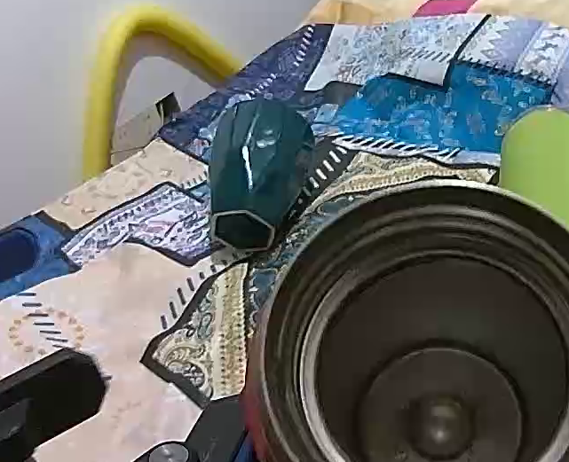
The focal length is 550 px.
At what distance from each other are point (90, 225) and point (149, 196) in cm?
8.3

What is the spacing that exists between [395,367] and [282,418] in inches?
0.88

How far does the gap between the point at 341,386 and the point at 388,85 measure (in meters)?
0.569

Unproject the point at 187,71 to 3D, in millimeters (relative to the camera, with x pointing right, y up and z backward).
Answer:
(-287, 437, -1488)

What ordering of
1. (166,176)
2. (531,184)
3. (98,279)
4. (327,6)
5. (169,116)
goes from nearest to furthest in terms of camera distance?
(531,184) < (98,279) < (166,176) < (327,6) < (169,116)

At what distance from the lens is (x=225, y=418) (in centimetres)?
9.2

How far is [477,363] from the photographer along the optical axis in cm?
8.6

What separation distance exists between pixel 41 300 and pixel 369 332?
34.3 cm

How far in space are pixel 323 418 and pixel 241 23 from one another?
63.86 inches

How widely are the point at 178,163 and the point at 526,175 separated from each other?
52.7 centimetres

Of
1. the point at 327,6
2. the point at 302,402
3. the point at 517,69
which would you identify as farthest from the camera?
the point at 327,6

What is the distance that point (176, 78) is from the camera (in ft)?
4.819

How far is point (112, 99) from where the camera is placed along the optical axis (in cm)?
131.3

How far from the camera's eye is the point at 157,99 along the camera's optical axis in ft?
4.750

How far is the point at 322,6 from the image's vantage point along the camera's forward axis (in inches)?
31.75

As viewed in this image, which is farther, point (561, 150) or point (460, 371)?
point (561, 150)

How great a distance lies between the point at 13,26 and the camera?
3.586 ft

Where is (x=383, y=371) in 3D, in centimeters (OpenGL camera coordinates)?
(1.6, -2.4, -8.9)

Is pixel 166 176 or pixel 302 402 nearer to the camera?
pixel 302 402

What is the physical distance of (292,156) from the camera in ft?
1.200

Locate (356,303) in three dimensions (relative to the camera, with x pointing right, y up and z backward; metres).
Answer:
(0.011, -0.012, -0.088)

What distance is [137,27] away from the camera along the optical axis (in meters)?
1.288
